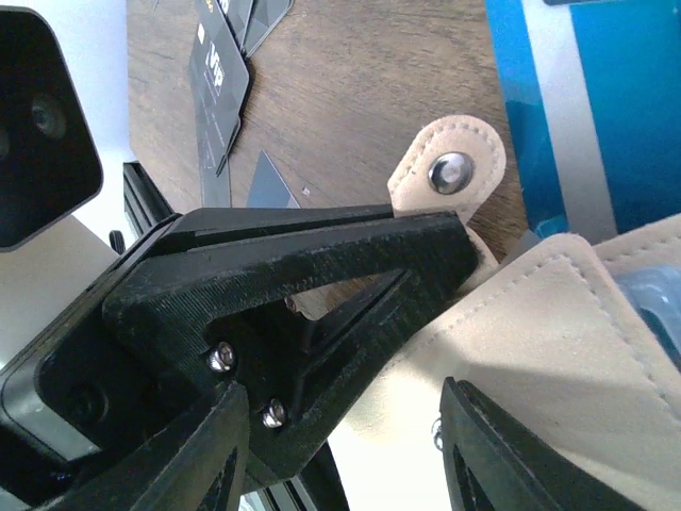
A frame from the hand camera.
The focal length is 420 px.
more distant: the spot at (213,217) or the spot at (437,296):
the spot at (213,217)
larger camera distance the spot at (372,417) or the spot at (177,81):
the spot at (177,81)
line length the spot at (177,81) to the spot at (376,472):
12 in
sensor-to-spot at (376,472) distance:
5 in
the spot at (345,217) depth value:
4 in
